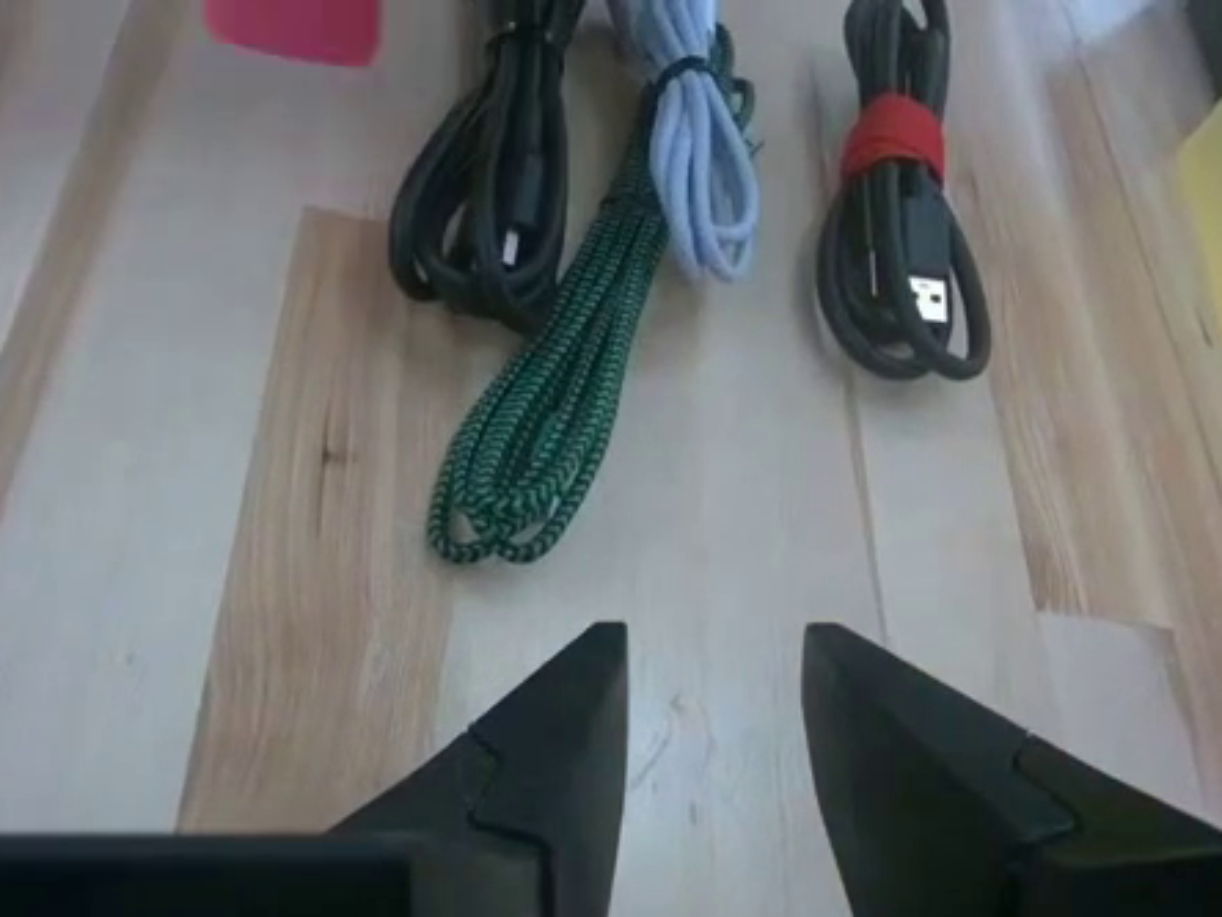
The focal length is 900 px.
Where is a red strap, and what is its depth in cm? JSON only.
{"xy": [895, 133], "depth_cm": 23.2}
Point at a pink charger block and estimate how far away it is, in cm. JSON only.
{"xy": [339, 42], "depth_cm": 21.5}
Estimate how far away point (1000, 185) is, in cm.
28.4
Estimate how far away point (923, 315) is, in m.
0.223
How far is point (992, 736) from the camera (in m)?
0.075
